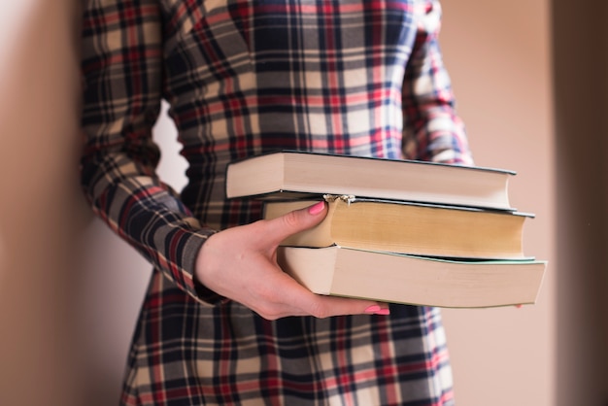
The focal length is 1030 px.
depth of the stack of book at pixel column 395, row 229 77.5 cm, roughly.
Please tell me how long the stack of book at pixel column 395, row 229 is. Somewhere around 25.0 cm.
